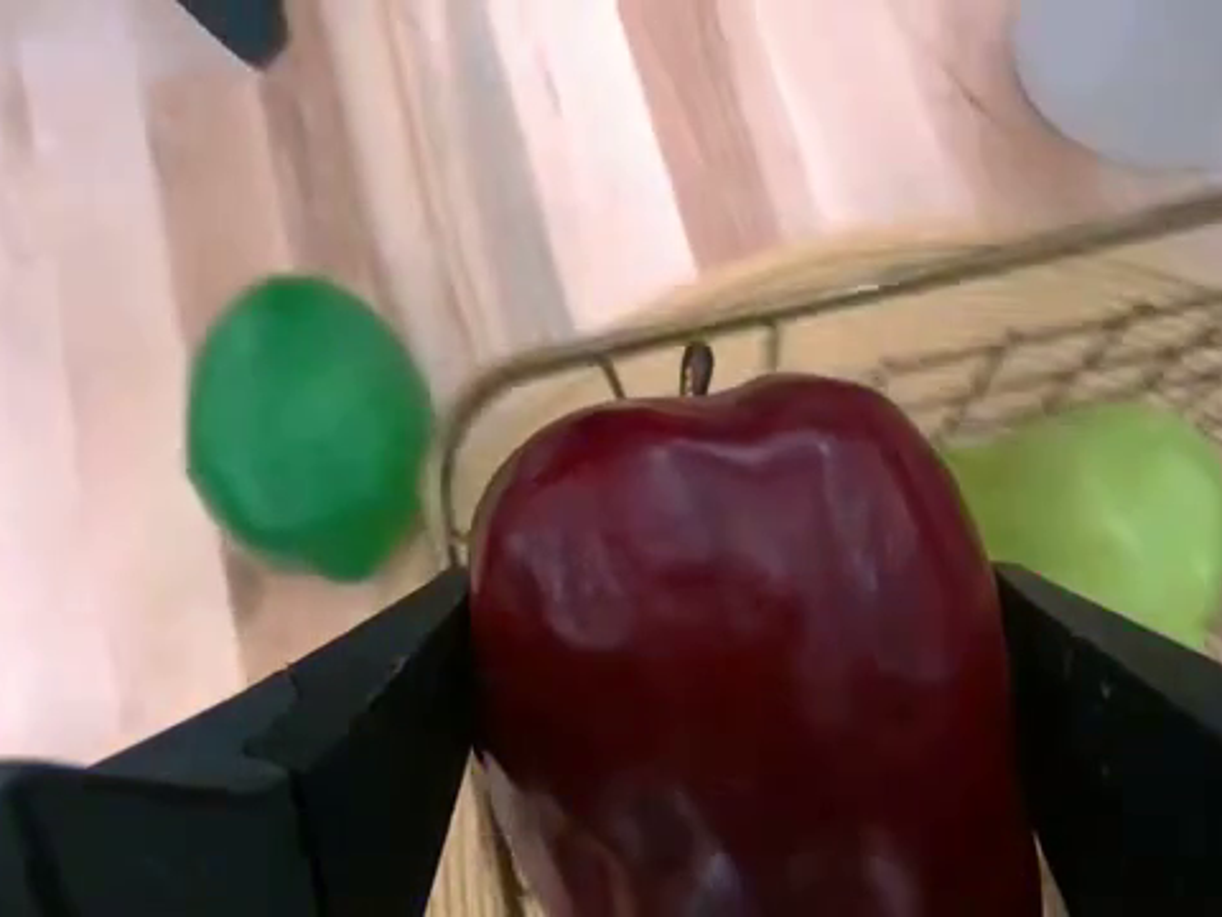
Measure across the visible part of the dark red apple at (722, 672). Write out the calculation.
Real size ~ 5.5 cm
Endpoints: (482, 708), (1001, 632)
Size in pixels = sqrt((1001 - 482)**2 + (708 - 632)**2) = 525 px
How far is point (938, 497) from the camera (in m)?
0.084
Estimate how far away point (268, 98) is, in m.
0.291
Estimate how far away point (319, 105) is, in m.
0.289
